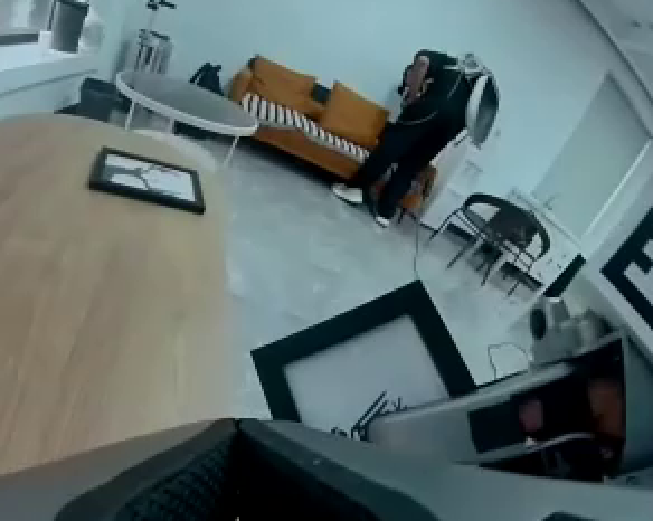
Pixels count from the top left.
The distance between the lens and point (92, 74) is 5.0 ft.
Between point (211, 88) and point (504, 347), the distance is 9.4 ft.
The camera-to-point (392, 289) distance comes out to 6.8 ft.
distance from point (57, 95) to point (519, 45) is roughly 13.2 ft
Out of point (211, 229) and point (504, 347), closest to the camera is point (211, 229).
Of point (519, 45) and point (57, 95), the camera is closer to point (57, 95).
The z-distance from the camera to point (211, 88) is 7.3 ft.
